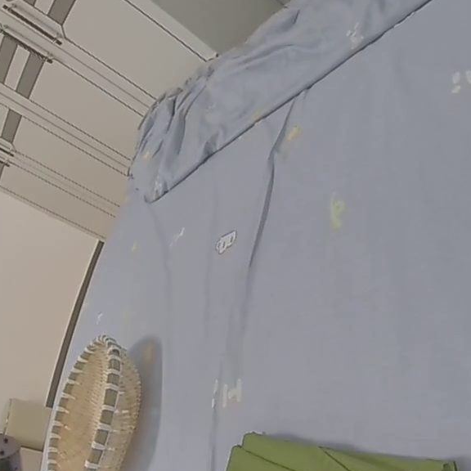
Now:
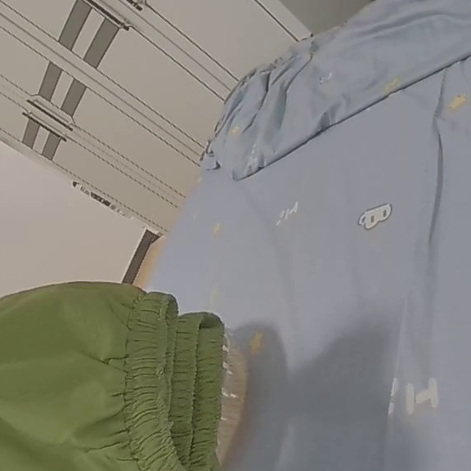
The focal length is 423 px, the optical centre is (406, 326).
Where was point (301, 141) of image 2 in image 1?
[193, 167]
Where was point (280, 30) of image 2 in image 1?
[189, 53]
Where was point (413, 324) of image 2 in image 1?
[233, 335]
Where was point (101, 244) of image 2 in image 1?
[55, 253]
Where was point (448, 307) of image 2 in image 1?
[254, 321]
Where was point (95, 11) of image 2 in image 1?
[20, 47]
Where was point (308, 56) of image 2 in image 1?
[204, 82]
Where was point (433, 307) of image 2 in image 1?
[246, 321]
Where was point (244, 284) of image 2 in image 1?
[145, 302]
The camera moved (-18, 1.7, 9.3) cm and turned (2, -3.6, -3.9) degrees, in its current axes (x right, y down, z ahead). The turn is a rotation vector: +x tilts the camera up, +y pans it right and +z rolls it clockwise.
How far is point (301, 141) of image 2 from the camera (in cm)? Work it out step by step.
In image 1: (193, 167)
Lens distortion: too large to triangulate
Estimated depth ≈ 76.5 cm
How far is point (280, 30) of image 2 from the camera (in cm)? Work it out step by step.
In image 1: (189, 53)
Lens distortion: too large to triangulate
Estimated depth ≈ 108.4 cm
